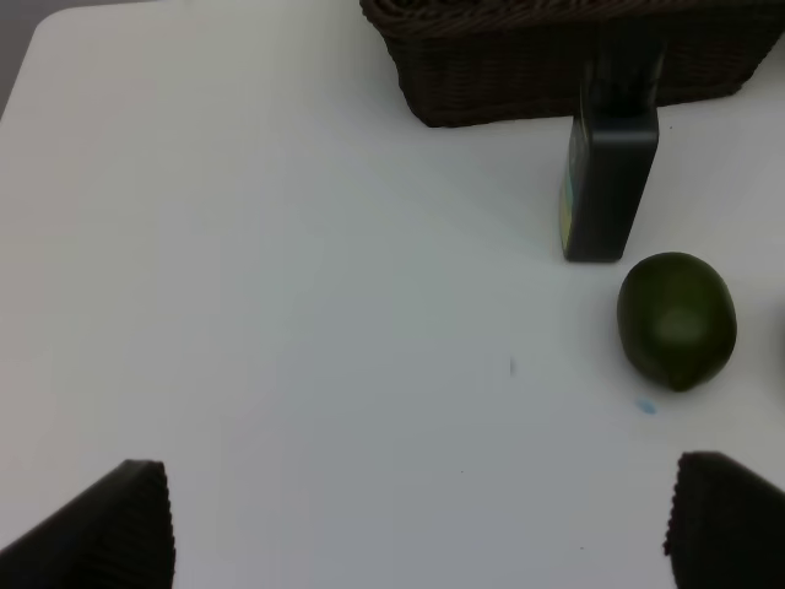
measured fingertip distance to the dark green bottle (centimetres)	29.4
the dark green round fruit approach depth from the jaw tips (centimetres)	23.3
the dark green round fruit horizontal side vs hand	right
